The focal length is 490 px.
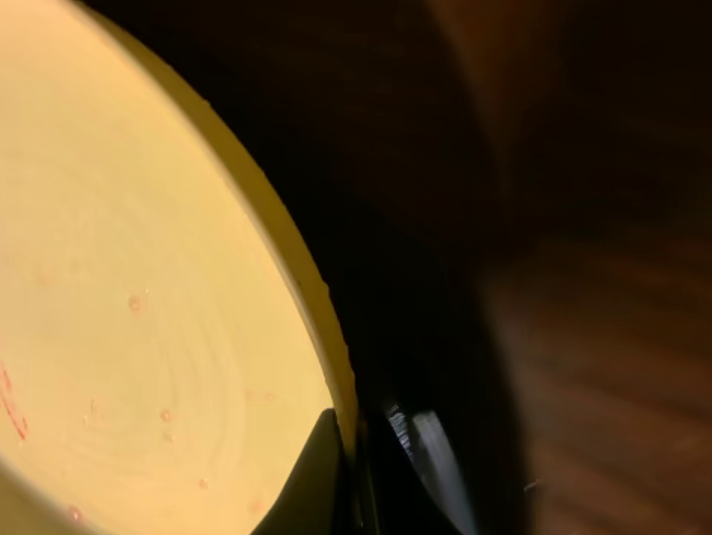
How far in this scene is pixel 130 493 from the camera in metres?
0.147

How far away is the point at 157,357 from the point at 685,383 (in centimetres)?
12.4

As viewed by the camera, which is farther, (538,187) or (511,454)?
(511,454)

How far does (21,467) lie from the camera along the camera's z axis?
0.526 ft

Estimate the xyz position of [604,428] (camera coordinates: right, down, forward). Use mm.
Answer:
(57, 37, 115)

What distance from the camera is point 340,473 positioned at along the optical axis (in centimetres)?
7.1

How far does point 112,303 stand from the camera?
12.5 cm

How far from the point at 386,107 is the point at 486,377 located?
0.218 ft

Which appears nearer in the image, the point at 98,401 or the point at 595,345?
the point at 595,345

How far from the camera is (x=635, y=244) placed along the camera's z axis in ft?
0.330

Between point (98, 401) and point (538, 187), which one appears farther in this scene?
point (98, 401)

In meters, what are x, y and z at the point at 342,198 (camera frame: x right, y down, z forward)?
(-0.003, -0.016, 0.112)

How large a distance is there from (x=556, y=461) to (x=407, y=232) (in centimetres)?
6.7

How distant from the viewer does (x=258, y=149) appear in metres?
0.113

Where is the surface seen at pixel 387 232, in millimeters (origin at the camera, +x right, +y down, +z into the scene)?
(7, -8, 112)

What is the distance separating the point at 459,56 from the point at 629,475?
103mm

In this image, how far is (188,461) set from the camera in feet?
0.439

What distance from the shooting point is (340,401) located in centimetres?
8.7

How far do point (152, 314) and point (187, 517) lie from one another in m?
0.065

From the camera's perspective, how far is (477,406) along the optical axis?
120 millimetres

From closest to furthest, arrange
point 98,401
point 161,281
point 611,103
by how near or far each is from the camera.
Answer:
point 611,103 → point 161,281 → point 98,401

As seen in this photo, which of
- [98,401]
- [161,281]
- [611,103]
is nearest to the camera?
[611,103]
